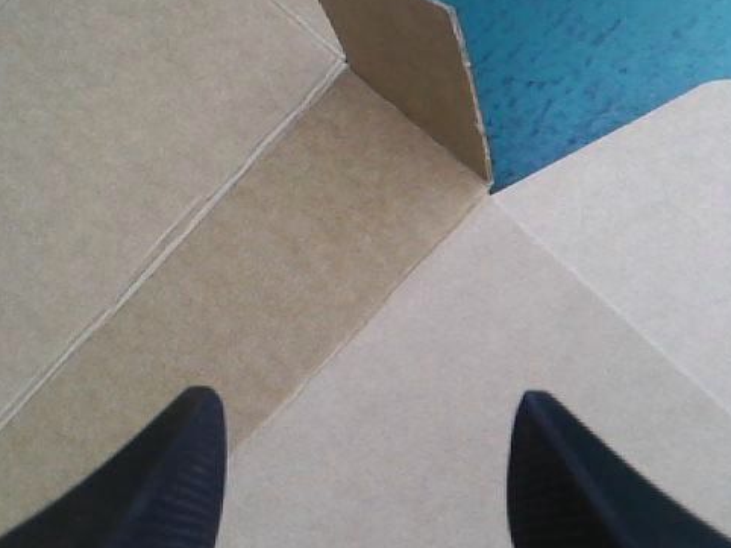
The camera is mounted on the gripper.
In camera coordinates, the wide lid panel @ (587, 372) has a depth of 29.4cm.
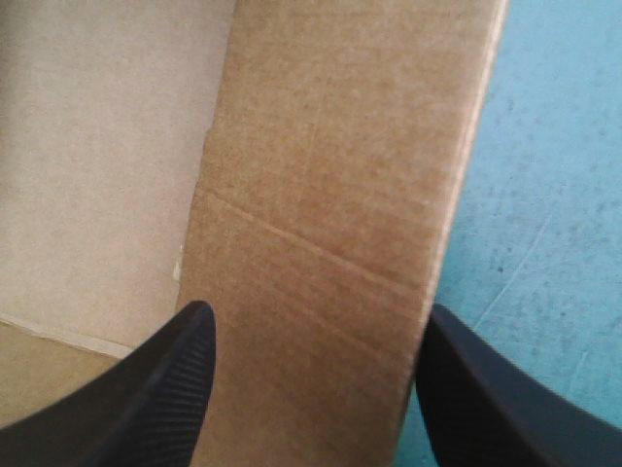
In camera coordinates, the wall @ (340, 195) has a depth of 12.9cm.
